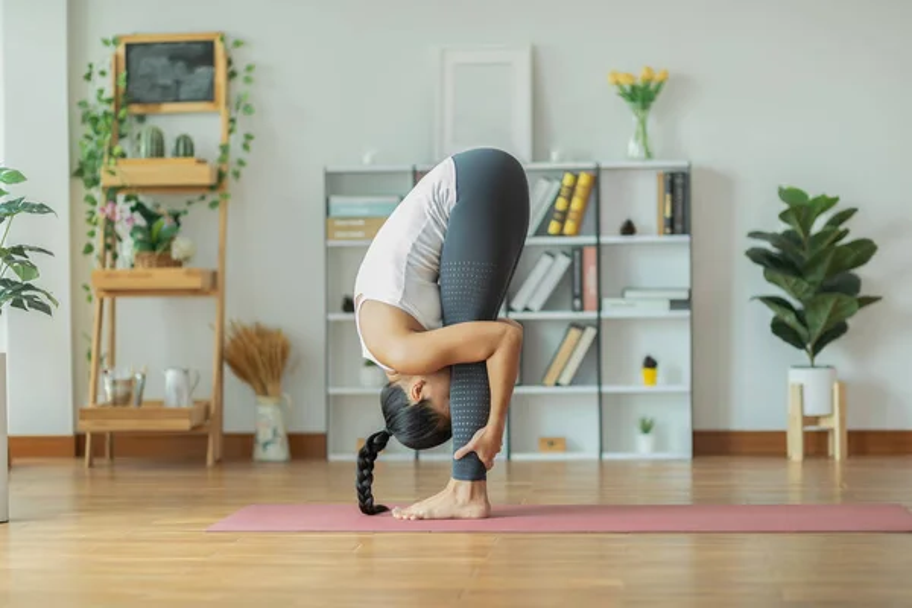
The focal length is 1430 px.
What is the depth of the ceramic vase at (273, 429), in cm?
649.6
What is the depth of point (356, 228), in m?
6.523
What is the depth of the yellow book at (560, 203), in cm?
649.6
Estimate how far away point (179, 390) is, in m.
6.312
